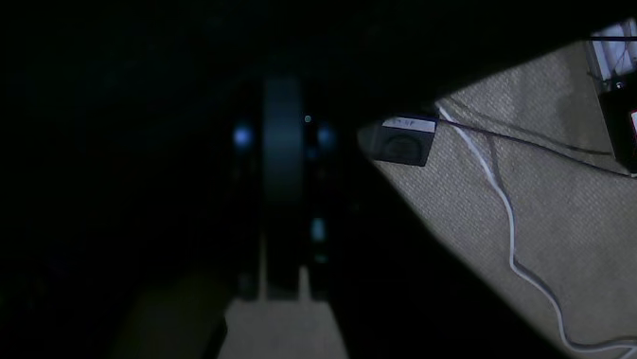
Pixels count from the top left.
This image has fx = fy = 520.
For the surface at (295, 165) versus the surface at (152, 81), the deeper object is the surface at (152, 81).
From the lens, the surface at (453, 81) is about 0.124 meters away.
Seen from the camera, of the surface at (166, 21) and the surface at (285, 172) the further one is the surface at (166, 21).
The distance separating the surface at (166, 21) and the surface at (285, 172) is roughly 0.058 meters.
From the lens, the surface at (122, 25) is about 0.122 meters away.
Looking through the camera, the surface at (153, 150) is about 0.136 meters away.
